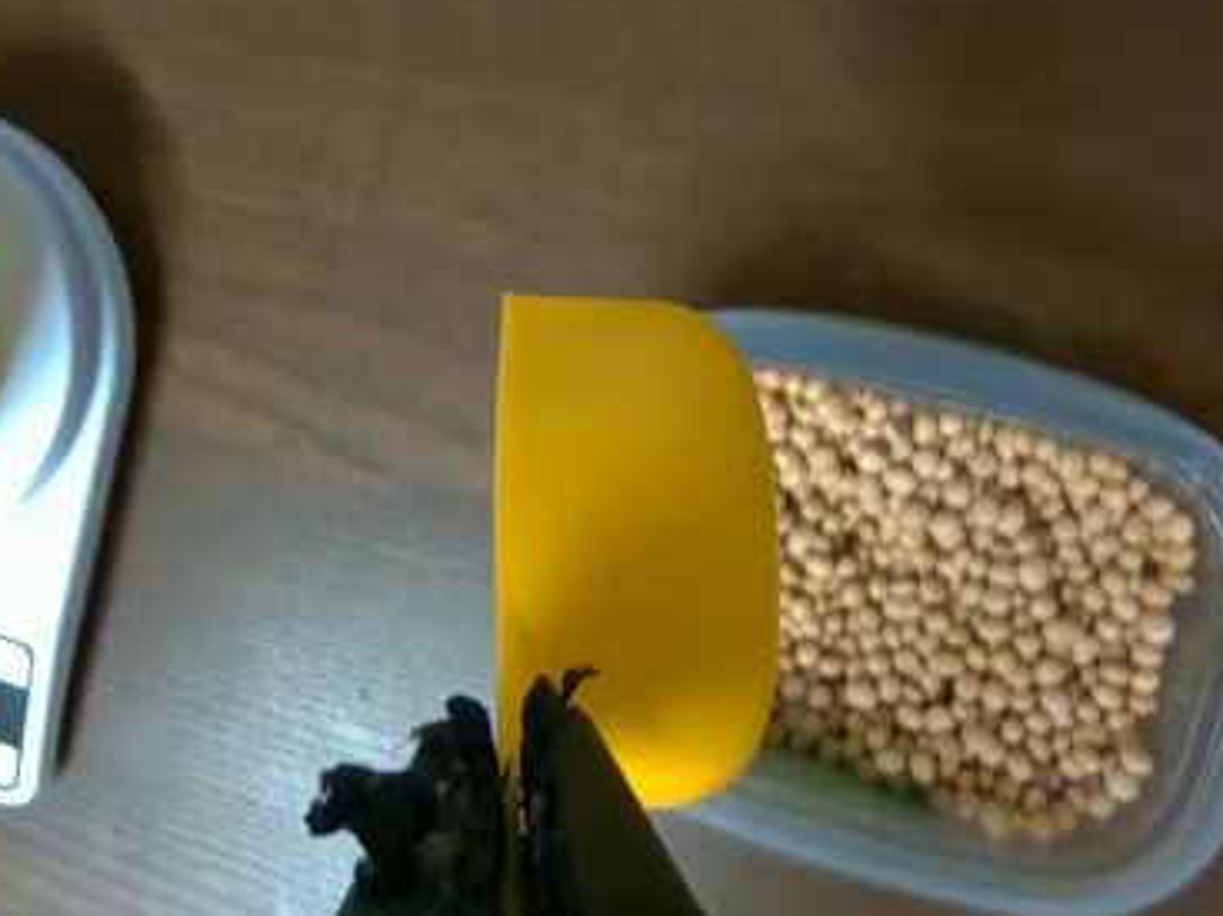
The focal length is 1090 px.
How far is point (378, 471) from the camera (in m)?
0.344
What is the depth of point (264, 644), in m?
0.356
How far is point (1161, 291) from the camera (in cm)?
28.9
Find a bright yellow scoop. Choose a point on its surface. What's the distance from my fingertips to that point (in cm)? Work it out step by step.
Where the fingertips would meet: at (474, 807), depth ≈ 9.5 cm
Bright yellow scoop: at (631, 438), depth ≈ 11.9 cm
Forward = object depth − fingertip depth = 11.9 − 9.5 = 2.4 cm
Right of the fingertips ≈ 1.7 cm
Down from the fingertips ≈ -3.2 cm
Straight-line distance = √(forward² + right² + down²) = √(2.4² + 1.7² + (-3.2)²) = 4.3 cm
